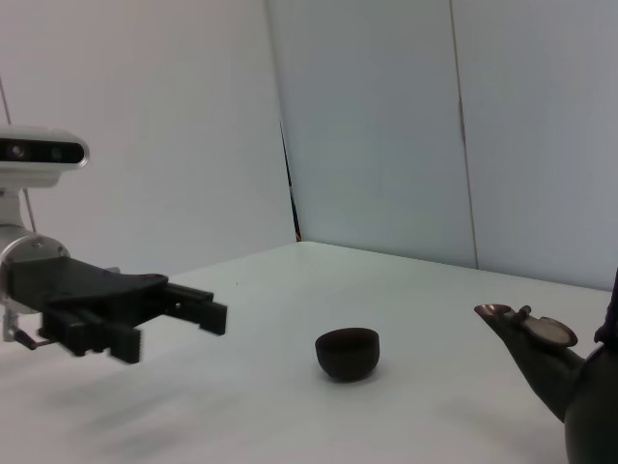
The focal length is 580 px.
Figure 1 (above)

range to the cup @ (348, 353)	0.444 m
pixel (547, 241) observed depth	0.630 m
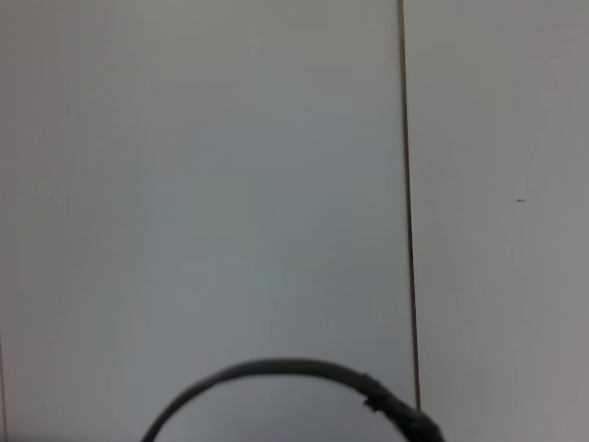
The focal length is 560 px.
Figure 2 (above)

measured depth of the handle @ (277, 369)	0.456 m
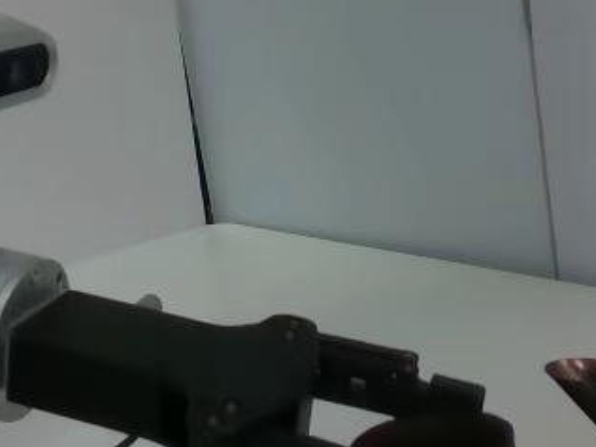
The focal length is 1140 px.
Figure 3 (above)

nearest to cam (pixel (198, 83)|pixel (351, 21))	pixel (351, 21)
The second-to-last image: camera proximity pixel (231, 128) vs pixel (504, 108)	pixel (504, 108)
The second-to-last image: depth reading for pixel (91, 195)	0.498 m
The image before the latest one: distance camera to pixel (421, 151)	0.412 m
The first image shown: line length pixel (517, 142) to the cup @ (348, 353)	0.324 m
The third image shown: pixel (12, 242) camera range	0.898 m
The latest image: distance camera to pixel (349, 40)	0.811 m
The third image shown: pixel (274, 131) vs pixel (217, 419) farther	pixel (274, 131)
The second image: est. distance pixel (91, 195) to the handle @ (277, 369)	0.224 m
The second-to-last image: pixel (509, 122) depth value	0.394 m
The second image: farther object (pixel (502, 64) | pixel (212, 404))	pixel (212, 404)
